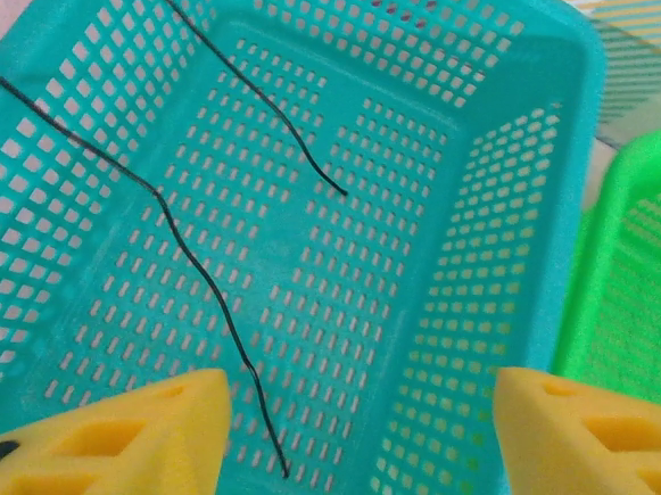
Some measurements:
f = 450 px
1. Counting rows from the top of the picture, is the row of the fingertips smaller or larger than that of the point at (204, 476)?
The row number is smaller for the fingertips.
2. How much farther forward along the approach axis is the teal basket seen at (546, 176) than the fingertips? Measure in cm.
Around 15.8 cm to go.
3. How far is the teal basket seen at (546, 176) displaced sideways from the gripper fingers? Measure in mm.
I'd say 101 mm to the right.
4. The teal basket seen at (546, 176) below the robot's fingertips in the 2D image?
No.
